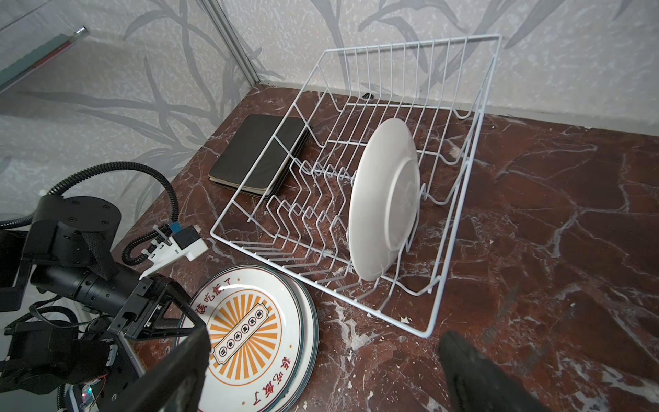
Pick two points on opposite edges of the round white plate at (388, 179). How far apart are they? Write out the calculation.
Real size ~ 18.6 cm
Edges: (371, 280), (398, 119)
Size in the image = sqrt((398 - 371)**2 + (280 - 119)**2) = 163 px
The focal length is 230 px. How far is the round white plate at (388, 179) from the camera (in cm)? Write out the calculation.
Depth = focal length * real size / size in the image = 230 * 18.6 / 163 = 26.2 cm
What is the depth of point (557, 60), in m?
0.369
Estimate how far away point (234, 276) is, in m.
0.409
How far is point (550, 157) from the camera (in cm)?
37.0
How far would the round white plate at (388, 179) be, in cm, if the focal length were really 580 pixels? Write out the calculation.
Depth = focal length * real size / size in the image = 580 * 18.6 / 163 = 66.2 cm
